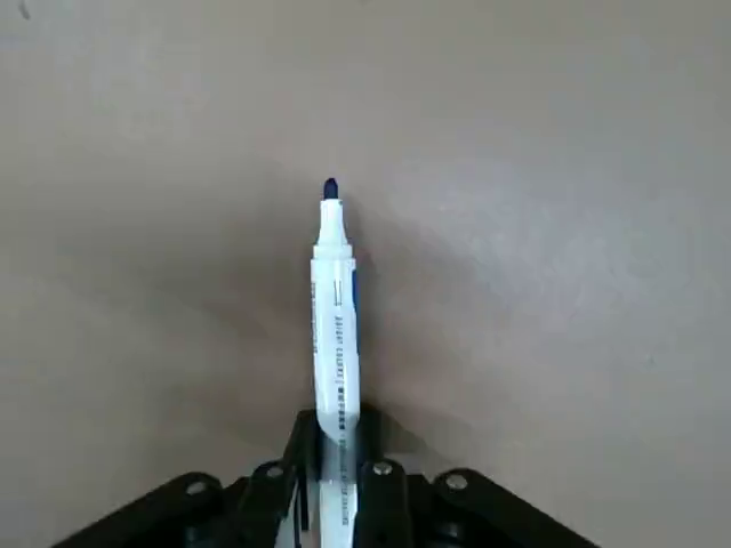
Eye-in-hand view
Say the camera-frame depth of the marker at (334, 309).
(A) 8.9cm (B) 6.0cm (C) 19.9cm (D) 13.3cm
D

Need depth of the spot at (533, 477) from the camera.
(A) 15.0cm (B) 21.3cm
A

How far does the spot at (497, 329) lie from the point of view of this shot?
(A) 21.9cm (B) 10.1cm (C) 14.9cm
C

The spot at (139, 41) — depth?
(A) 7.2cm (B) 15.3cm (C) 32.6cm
B

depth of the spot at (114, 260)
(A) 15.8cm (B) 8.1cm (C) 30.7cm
A

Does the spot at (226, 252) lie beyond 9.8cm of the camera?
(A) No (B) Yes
B

